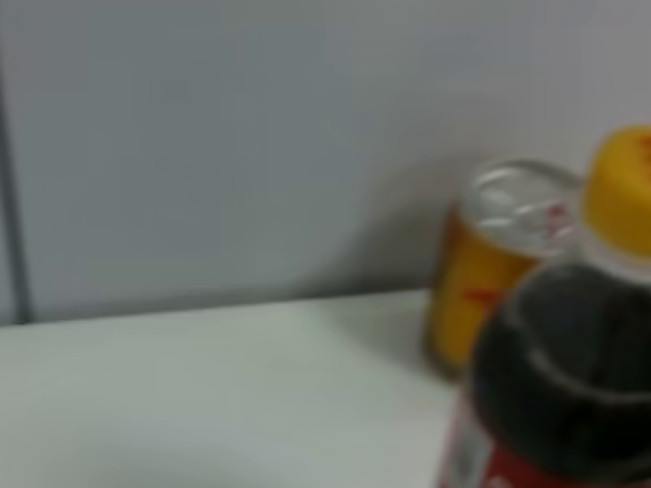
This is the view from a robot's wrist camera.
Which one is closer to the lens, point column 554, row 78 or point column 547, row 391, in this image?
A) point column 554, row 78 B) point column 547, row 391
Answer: B
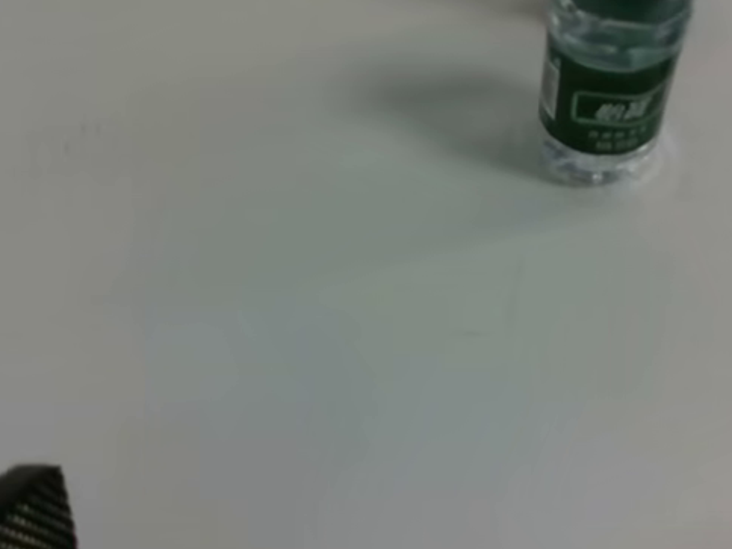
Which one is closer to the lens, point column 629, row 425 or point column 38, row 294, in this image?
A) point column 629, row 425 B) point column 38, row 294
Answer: A
